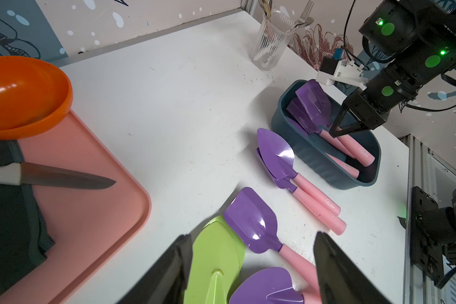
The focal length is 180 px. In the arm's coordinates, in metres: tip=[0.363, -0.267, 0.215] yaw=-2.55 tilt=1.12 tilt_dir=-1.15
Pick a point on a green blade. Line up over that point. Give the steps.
Green blade: pixel (216, 248)
Spot straight below the gripper: (206, 262)
Offset right in the picture ≈ 0.011 m
Offset up in the picture ≈ 0.015 m
Picture right, in the arm's axes = (cos(yaw), sin(yaw)) = (cos(-2.55), sin(-2.55)) = (-0.830, -0.558)
Picture up, in the arm's axes = (-sin(yaw), cos(yaw)) = (0.558, -0.830)
Move = offset right × picture right + offset up × picture up = 0.011 × (-0.830, -0.558) + 0.015 × (0.558, -0.830) = (-0.001, -0.019) m
Target = tip + move = (0.363, -0.267) + (-0.001, -0.019) = (0.362, -0.286) m
Distance to move = √((-0.001)² + (-0.019)²) = 0.019 m
Already lined up (within 0.02 m)? 0.019 < 0.02, so yes
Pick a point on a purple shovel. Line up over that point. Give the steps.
Purple shovel: pixel (250, 220)
Spot straight below the gripper: (206, 262)
Offset right in the picture ≈ 0.056 m
Offset up in the picture ≈ 0.050 m
Picture right, in the arm's axes = (cos(yaw), sin(yaw)) = (cos(-2.55), sin(-2.55)) = (-0.830, -0.558)
Picture up, in the arm's axes = (-sin(yaw), cos(yaw)) = (0.558, -0.830)
Move = offset right × picture right + offset up × picture up = 0.056 × (-0.830, -0.558) + 0.050 × (0.558, -0.830) = (-0.019, -0.073) m
Target = tip + move = (0.363, -0.267) + (-0.019, -0.073) = (0.344, -0.340) m
Distance to move = √((-0.019)² + (-0.073)²) = 0.075 m
Already lined up (within 0.02 m)? 0.075 ≥ 0.02, so no
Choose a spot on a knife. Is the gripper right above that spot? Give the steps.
Knife: pixel (66, 178)
Spot straight below the gripper: (206, 262)
Offset right in the picture ≈ -0.190 m
Offset up in the picture ≈ 0.084 m
Picture right, in the arm's axes = (cos(yaw), sin(yaw)) = (cos(-2.55), sin(-2.55)) = (-0.830, -0.558)
Picture up, in the arm's axes = (-sin(yaw), cos(yaw)) = (0.558, -0.830)
Move = offset right × picture right + offset up × picture up = -0.190 × (-0.830, -0.558) + 0.084 × (0.558, -0.830) = (0.205, 0.036) m
Target = tip + move = (0.363, -0.267) + (0.205, 0.036) = (0.568, -0.231) m
Distance to move = √(0.205² + 0.036²) = 0.208 m
Lined up (within 0.02 m)? 0.208 ≥ 0.02, so no
